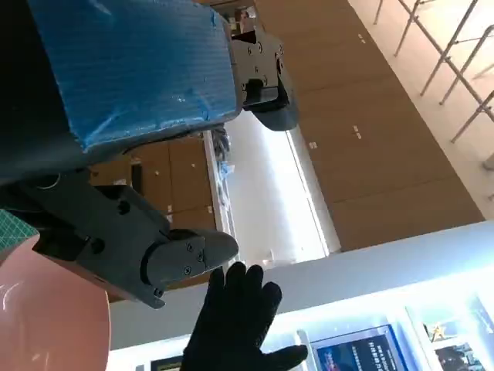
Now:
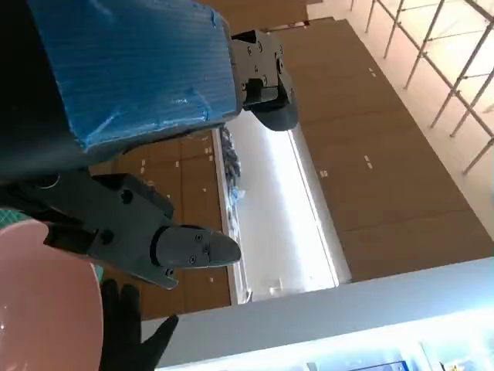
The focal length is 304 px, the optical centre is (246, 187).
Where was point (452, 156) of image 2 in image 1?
[441, 124]
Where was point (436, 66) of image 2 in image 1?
[427, 31]
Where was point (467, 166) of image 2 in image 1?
[455, 134]
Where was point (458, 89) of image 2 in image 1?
[448, 55]
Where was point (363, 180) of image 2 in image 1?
[353, 151]
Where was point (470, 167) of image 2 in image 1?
[458, 135]
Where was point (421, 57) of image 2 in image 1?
[412, 22]
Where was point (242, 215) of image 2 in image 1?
[233, 190]
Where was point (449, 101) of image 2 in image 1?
[439, 68]
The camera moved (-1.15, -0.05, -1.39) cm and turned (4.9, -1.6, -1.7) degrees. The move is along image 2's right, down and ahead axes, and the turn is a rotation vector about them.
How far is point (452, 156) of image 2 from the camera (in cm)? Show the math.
Same point in image 1: (441, 124)
Lens distortion: small
Corrected for the turn = (441, 124) rotated by (-4.9, 1.6, 1.7) degrees = (452, 156)
Parallax in x = 452 - 452 = 0 px, too small to triangulate
Estimated depth ≈ 221.1 cm
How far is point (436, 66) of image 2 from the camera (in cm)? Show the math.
Same point in image 1: (427, 31)
Lens distortion: small
Corrected for the turn = (427, 31) rotated by (-4.9, 1.6, 1.7) degrees = (436, 66)
Parallax in x = 436 - 436 = 0 px, too small to triangulate
Estimated depth ≈ 259.3 cm
